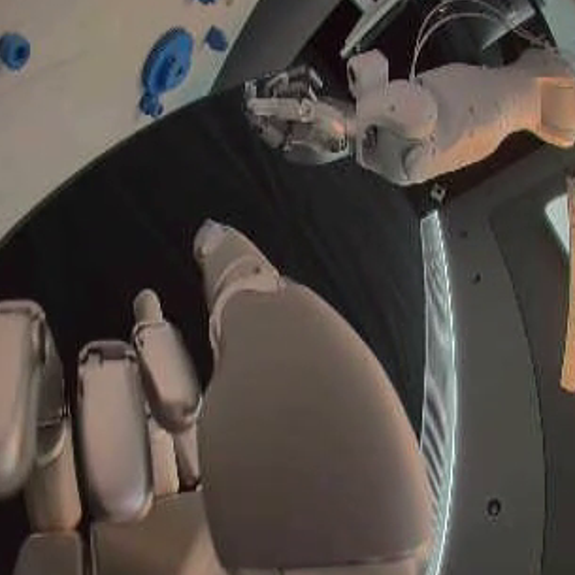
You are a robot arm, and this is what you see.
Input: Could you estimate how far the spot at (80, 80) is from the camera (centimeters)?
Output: 12.1 centimeters
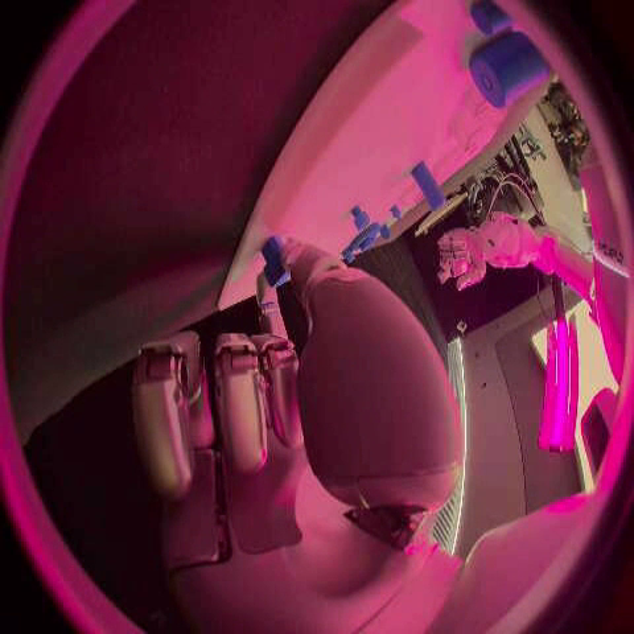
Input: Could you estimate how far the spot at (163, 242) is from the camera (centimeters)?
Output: 6.9 centimeters
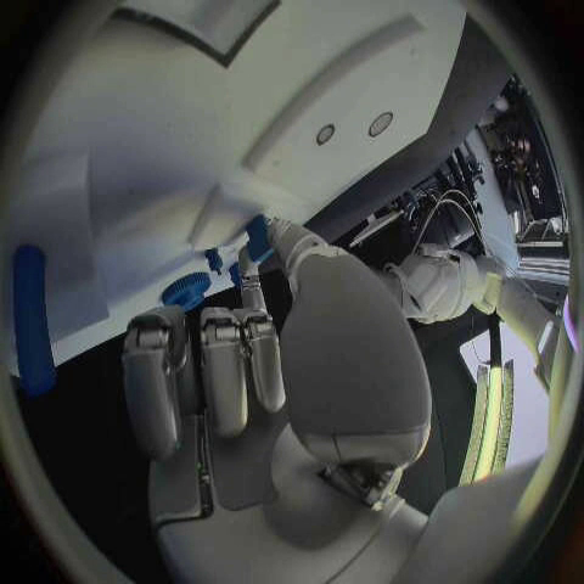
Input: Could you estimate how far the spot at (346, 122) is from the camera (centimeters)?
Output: 7.3 centimeters
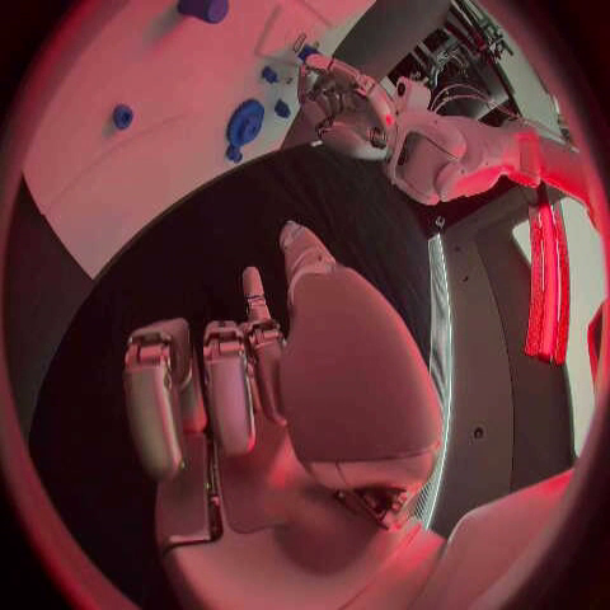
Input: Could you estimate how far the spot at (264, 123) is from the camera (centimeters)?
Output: 22.0 centimeters
